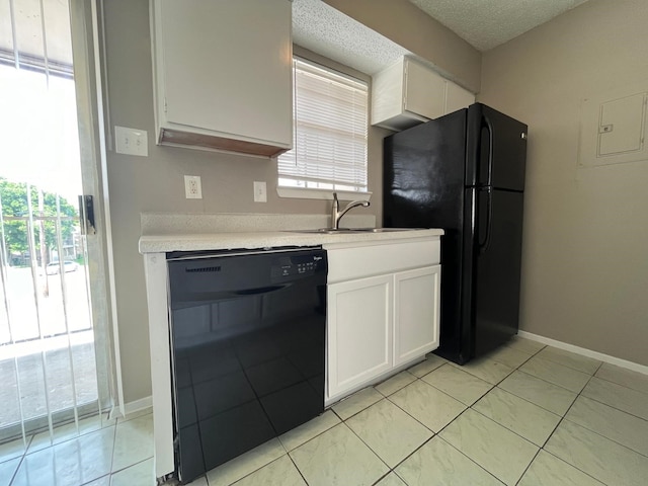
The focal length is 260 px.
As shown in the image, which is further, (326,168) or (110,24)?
(326,168)

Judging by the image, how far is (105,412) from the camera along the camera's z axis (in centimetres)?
131

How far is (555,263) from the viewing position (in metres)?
2.02

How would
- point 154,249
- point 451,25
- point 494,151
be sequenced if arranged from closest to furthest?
point 154,249
point 494,151
point 451,25

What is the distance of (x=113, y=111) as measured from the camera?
1212 mm

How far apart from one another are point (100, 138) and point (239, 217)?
70cm

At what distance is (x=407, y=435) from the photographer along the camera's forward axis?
1.18 meters

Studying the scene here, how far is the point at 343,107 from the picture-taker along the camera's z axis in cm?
200

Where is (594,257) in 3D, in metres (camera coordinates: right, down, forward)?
(1.90, 0.10, 1.84)

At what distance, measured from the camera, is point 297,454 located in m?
1.08

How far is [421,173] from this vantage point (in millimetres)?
1892

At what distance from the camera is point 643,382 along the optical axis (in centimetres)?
158

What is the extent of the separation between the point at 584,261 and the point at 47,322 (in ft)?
10.3

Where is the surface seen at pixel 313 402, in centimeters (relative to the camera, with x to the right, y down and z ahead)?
(-5, 72, 118)

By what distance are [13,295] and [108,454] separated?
0.76 metres

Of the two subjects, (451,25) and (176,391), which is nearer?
(176,391)

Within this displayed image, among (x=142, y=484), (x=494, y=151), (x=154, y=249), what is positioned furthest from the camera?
(x=494, y=151)

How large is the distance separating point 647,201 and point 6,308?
3363 mm

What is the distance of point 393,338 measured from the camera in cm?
148

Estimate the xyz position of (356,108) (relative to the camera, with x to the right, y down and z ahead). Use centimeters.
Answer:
(26, -106, 207)

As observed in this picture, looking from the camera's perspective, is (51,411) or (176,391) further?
(51,411)

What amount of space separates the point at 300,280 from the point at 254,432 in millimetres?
613

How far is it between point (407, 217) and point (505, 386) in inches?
47.9
